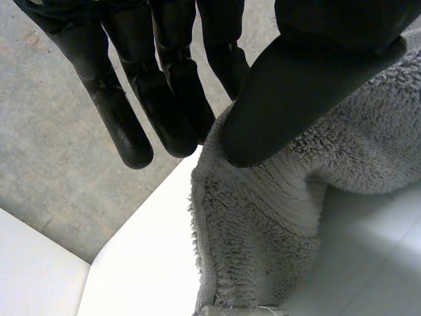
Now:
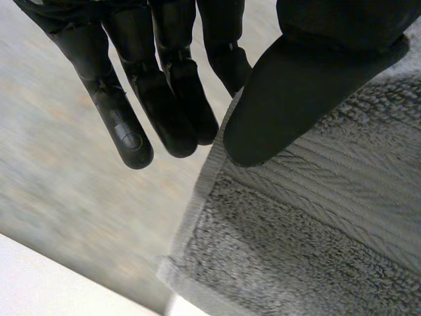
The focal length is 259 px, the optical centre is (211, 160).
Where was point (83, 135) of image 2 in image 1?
[26, 76]
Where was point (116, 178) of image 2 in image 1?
[57, 124]
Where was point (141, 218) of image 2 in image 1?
[77, 167]
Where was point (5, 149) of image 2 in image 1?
out of view
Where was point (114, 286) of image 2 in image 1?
[43, 229]
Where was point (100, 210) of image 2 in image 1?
[37, 154]
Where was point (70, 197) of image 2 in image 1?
[5, 135]
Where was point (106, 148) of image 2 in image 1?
[50, 93]
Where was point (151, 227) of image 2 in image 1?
[87, 177]
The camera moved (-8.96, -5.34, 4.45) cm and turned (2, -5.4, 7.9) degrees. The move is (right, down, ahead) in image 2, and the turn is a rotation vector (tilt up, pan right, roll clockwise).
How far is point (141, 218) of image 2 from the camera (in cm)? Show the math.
Match in image 1: (77, 167)
Lens distortion: small
Without the rotation = (77, 167) rotated by (-2, 5.4, -7.9) degrees = (109, 192)
Parallax in x = 109 - 141 = -32 px
Pixels from centre = 109 - 211 = -102 px
Depth = (focal length · move right - pixels from centre · move ahead) / parallax = (259 · (-8.96) - (-102) · 4.45) / (-32) = (-2320.64 - (-453.9)) / (-32) = -1866.74 / (-32) = 58.3 cm
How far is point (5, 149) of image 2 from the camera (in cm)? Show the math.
Match in image 1: out of view, so can't triangulate
Estimated depth ≈ 51.1 cm
